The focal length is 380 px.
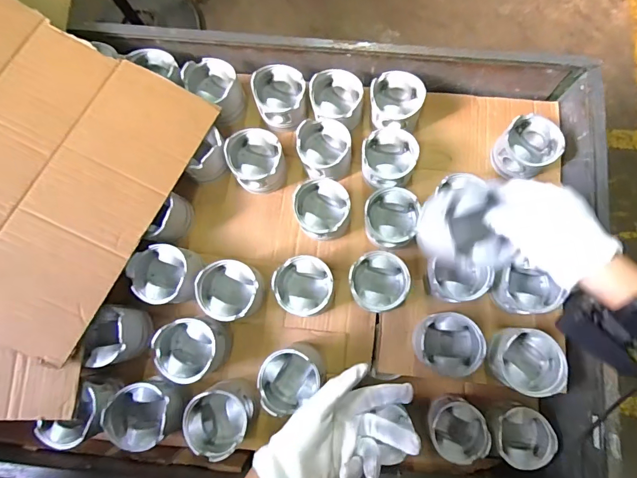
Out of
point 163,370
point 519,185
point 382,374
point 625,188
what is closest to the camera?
point 519,185

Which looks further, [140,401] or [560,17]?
[560,17]

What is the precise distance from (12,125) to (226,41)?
0.36 m

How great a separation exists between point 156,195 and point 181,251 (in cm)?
9.8

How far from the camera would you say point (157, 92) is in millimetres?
642

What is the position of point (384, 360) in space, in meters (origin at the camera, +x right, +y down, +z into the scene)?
(0.113, 0.204, 0.646)

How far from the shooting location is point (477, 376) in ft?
2.05

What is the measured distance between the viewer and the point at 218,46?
0.69 m

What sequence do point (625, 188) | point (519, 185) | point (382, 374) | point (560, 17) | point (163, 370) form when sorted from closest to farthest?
point (519, 185), point (163, 370), point (382, 374), point (625, 188), point (560, 17)

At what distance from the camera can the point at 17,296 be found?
58.0cm

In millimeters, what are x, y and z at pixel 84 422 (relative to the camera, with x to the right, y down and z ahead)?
(-338, 267, 598)

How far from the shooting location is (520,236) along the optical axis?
1.301 feet

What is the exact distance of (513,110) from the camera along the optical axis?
2.293 feet

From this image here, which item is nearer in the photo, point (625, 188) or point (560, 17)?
point (625, 188)

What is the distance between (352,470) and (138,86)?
634 millimetres

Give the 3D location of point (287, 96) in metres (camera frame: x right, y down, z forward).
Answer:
(-0.055, -0.264, 0.711)

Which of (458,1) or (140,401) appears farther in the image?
(458,1)

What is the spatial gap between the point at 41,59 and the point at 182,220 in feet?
1.09

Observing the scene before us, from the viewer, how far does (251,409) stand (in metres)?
0.60

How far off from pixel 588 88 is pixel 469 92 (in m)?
0.20

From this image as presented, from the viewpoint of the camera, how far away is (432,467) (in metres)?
0.67

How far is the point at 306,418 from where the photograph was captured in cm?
40.6

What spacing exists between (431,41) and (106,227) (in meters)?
1.24
